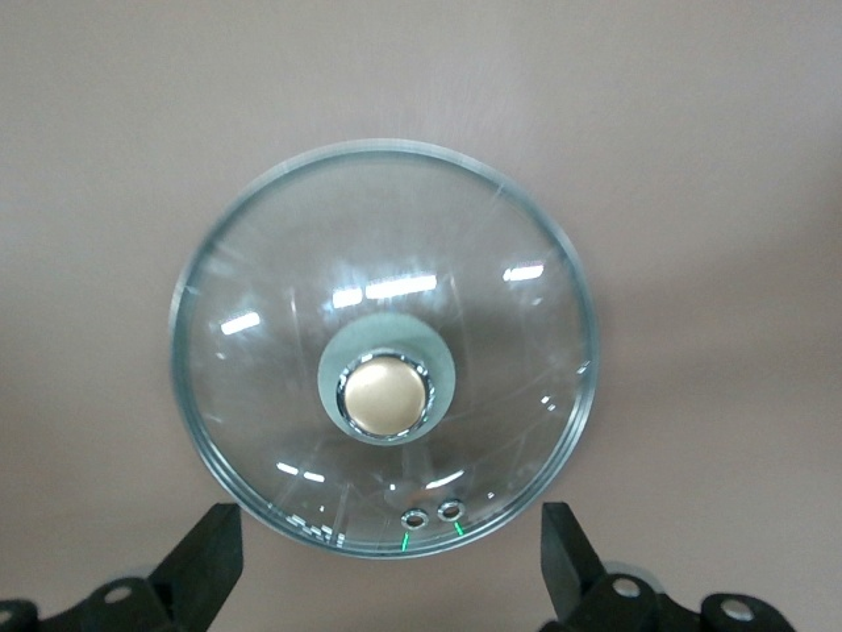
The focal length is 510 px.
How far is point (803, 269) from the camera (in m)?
0.293
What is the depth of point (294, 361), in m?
0.287
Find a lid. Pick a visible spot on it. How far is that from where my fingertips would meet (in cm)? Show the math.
Where the fingertips would meet: at (393, 514), depth ~ 16.4 cm
Lid: at (384, 328), depth ~ 25.1 cm
Forward = object depth - fingertip depth = 25.1 - 16.4 = 8.7 cm
Right of the fingertips ~ -0.9 cm
Down from the fingertips ~ -5.9 cm
Total distance = sqrt(forward**2 + right**2 + down**2) = sqrt(8.7**2 + (-0.9)**2 + (-5.9)**2) = 10.6 cm
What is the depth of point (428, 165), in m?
0.274
